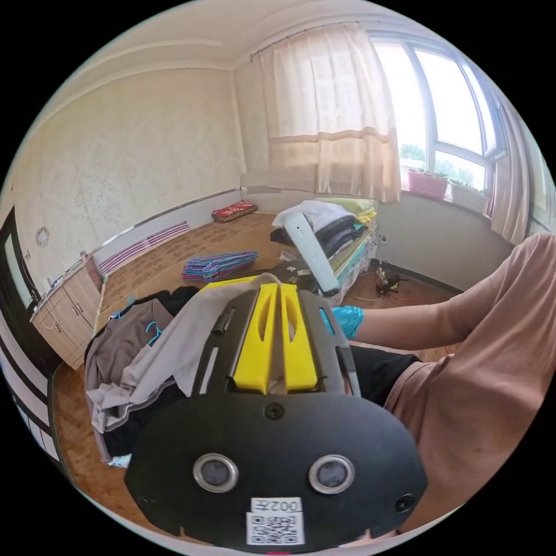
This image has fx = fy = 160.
### Find the depth of the surface at (x=202, y=233).
5.7 feet.

### the depth at the surface at (x=233, y=305)?
0.3 feet.

### Checking: how far is the surface at (x=229, y=238) from my camera right now?
4.8 feet.

### Work out how far the surface at (x=299, y=345) is from the surface at (x=304, y=198).
6.3 feet.

### Could you check which is nearer to the camera, the surface at (x=145, y=287) or the surface at (x=304, y=198)?
The surface at (x=145, y=287).

### Give me the range from the camera to the surface at (x=252, y=163).
6.7 feet.

### Report the point-to-point distance between the surface at (x=233, y=305) and the surface at (x=252, y=163).
8.7 feet.

